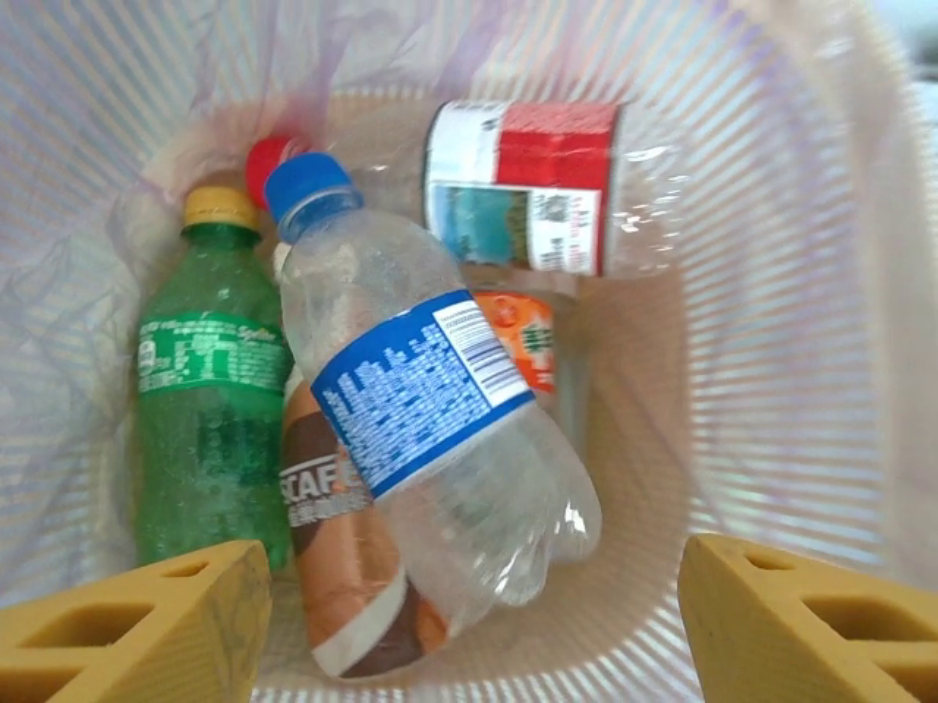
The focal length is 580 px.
The blue cap is how far from the camera (centimetres)? Leave out the unit.

20.6

What depth would a depth sensor at the camera report for the bin (centimetres)? Leave out the unit.

19.3

In this image, is the blue label at pixel (431, 377) narrower than 3.9 cm? True or false?

False

Need depth of the blue label at pixel (431, 377) from the camera. Give it in centimetres. Leave out the unit.

16.7

